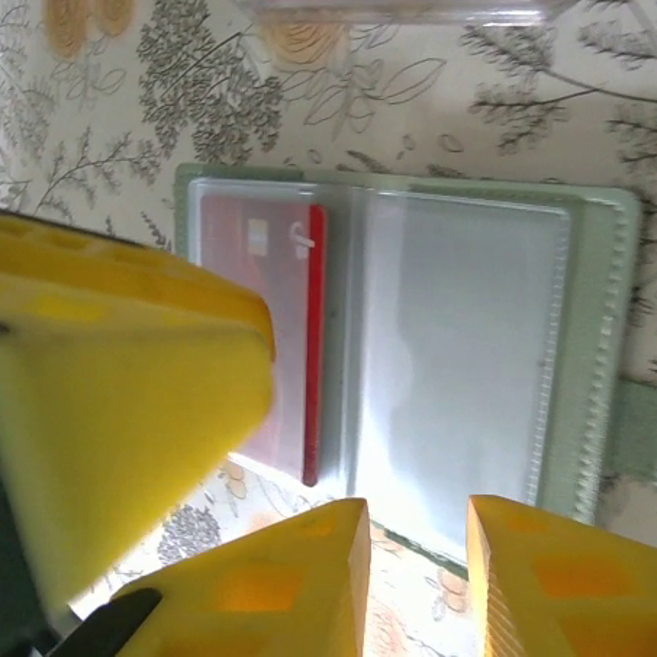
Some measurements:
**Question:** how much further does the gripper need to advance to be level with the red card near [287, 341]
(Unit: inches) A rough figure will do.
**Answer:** approximately 3 inches

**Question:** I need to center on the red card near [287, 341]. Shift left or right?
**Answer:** left

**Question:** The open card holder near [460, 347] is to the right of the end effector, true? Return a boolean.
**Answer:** true

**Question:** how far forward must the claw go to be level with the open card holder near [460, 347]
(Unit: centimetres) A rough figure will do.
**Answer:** approximately 5 centimetres

